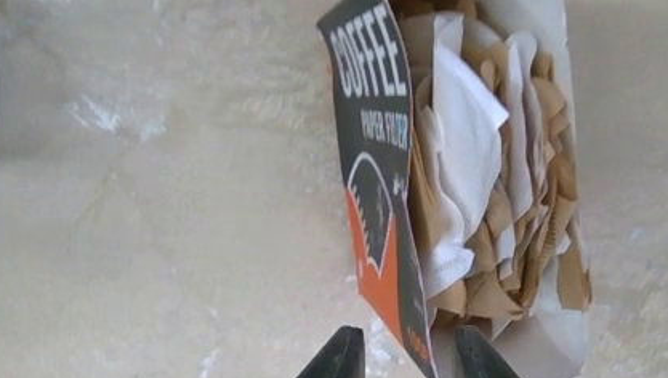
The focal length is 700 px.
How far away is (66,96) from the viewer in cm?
33.9

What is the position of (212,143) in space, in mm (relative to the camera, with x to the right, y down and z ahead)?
(-56, -21, 343)

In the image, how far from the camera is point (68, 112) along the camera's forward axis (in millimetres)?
340

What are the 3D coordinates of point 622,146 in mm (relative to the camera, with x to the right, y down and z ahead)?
(146, -22, 343)

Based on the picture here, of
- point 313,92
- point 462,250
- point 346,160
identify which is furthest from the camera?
point 313,92

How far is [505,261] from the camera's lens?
0.682 ft

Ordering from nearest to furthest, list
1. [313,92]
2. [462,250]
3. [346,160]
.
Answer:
[462,250] → [346,160] → [313,92]

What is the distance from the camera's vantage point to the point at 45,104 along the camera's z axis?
34.0 cm

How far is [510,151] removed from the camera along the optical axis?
0.193 metres

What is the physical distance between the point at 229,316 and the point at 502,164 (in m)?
0.203

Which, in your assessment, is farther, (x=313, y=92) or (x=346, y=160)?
(x=313, y=92)

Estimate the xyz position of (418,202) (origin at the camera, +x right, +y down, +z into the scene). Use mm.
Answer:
(26, 4, 209)

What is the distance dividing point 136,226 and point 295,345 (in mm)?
97

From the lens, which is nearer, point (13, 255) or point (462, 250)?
point (462, 250)

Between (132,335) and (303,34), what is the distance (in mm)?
171

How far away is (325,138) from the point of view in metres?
0.342

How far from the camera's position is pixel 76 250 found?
35.0cm

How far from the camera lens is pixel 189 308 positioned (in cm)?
35.5

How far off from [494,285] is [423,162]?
4.6 cm

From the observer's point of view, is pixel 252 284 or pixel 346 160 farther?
pixel 252 284

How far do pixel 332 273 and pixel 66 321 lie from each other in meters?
0.133

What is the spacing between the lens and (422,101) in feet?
0.665

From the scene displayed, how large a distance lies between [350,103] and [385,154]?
6.1 centimetres
